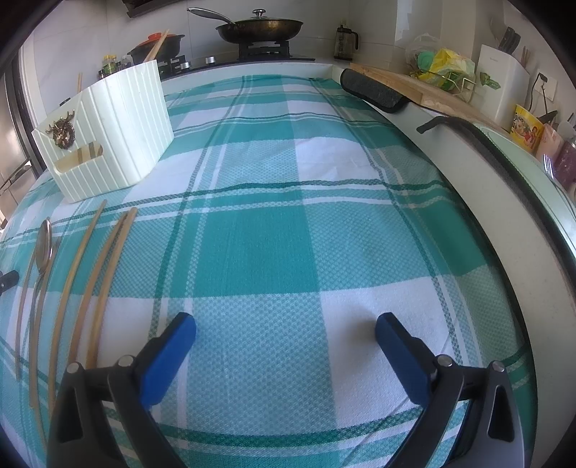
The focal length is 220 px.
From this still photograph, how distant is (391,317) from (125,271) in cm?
17.0

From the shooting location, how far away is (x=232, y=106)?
0.320 metres

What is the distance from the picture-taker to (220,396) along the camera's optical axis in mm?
86

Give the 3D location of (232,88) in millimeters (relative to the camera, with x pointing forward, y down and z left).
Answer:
(430, -399, 128)

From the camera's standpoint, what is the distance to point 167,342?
3.03 inches

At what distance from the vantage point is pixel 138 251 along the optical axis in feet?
0.455

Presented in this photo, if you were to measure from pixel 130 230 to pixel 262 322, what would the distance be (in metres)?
0.135

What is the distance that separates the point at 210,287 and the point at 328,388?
0.277 ft

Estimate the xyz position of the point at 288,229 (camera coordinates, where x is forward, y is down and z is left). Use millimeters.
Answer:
(148, -14, -3)

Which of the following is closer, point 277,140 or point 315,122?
point 277,140

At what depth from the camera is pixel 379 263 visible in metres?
0.130

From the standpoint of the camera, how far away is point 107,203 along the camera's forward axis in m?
0.177

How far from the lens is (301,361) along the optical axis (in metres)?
0.098

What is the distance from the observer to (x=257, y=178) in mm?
183

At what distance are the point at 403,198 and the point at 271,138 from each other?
153 mm

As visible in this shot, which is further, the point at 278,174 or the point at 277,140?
the point at 277,140

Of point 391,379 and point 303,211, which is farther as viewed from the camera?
point 303,211
